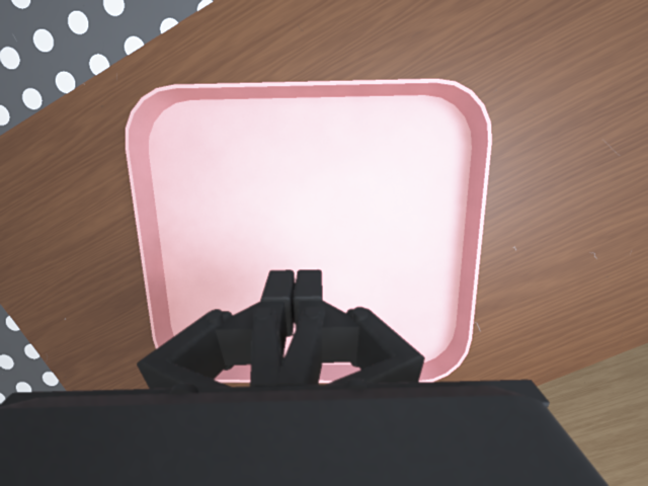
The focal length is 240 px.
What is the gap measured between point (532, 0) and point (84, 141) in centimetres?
32.1

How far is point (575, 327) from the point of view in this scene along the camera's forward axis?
0.639ft

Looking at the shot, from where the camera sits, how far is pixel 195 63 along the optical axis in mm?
168

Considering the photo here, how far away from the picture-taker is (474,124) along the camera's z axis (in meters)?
0.162

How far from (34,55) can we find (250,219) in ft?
0.616

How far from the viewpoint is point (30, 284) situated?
0.199 meters

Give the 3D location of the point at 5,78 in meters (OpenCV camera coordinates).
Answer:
(-0.228, -0.118, 0.174)

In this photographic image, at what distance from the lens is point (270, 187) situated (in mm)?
178

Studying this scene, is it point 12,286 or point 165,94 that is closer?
point 165,94

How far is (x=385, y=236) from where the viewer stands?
0.182 m

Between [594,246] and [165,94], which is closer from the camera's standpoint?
[165,94]

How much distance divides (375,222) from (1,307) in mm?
319

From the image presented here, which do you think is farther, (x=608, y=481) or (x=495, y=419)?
(x=608, y=481)

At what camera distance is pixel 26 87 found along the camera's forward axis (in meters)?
0.175

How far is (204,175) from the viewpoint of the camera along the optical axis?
0.178 m

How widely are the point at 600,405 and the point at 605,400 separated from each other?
0.016 metres

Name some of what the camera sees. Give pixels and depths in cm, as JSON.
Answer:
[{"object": "tray", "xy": [314, 203], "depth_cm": 17.9}]

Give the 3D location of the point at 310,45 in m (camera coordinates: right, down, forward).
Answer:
(-0.009, -0.134, 0.164)
